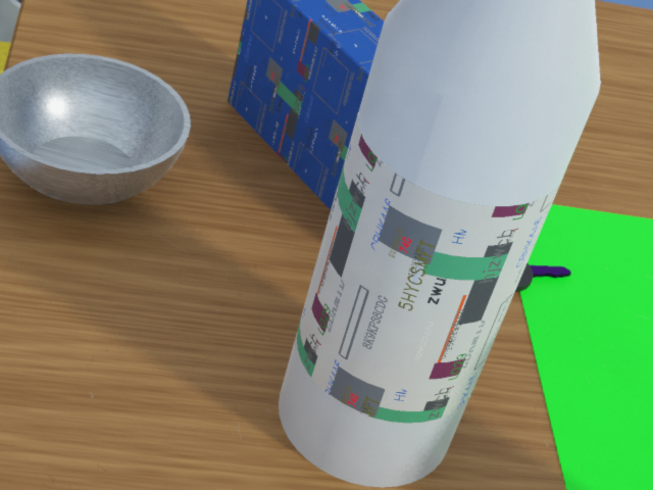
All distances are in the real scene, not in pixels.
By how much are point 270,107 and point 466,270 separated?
255 mm

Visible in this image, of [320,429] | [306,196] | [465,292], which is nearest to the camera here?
[465,292]

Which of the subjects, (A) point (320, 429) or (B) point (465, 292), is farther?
(A) point (320, 429)

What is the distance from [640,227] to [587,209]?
0.100ft

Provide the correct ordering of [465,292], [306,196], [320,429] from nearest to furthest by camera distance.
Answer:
[465,292] < [320,429] < [306,196]

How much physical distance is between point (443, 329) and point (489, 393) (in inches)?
4.84

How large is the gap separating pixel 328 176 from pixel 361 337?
18.7cm

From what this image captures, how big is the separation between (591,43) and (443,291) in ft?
0.329

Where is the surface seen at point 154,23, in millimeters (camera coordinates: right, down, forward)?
(-103, -132, 749)

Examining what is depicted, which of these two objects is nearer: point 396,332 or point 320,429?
point 396,332

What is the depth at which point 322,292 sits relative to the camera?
1.570 ft

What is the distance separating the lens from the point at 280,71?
25.70 inches

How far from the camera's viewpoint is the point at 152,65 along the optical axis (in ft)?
2.343

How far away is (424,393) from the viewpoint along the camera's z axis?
0.481 m

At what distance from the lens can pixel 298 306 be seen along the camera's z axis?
58.7cm

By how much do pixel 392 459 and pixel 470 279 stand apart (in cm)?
9.9

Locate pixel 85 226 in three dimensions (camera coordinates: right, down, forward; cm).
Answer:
(-11.5, -0.9, 59.8)

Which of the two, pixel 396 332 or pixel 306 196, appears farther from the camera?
pixel 306 196

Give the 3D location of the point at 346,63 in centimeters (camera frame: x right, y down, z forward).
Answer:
(1.0, -8.7, 60.6)

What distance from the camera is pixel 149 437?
509 millimetres

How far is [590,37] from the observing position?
1.331 feet

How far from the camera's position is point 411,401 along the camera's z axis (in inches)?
18.99

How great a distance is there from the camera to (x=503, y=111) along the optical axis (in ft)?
1.303
